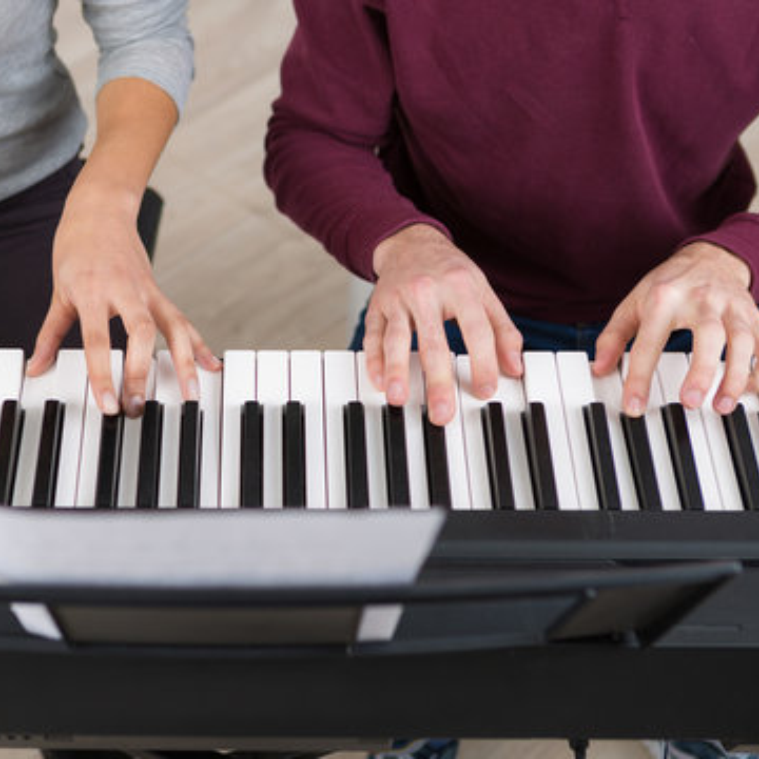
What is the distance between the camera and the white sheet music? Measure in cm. 87.6 cm.
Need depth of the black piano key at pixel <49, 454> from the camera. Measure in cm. 117.8 cm.
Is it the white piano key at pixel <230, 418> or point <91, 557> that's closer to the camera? Point <91, 557>.
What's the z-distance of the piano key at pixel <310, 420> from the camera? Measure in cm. 119.2 cm.
